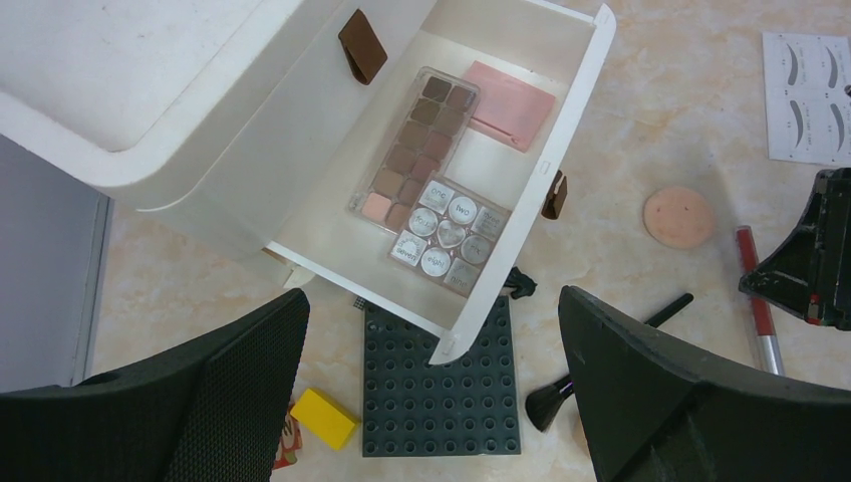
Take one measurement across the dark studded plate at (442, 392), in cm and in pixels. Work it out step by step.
Physical size ≈ 12.6 cm
Edge pixels: (363, 378), (515, 375)
Size in pixels = √((515 − 363)² + (378 − 375)²) = 152 px
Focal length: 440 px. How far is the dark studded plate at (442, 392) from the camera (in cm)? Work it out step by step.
Distance from the camera = focal length × physical size ÷ size in pixels = 440 × 12.6 ÷ 152 = 36.5 cm
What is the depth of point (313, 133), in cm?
24.3
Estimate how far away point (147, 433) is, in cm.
6.4
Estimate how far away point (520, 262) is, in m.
0.397
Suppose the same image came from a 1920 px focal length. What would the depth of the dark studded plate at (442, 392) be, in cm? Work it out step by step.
Distance from the camera = focal length × physical size ÷ size in pixels = 1920 × 12.6 ÷ 152 = 159.2 cm
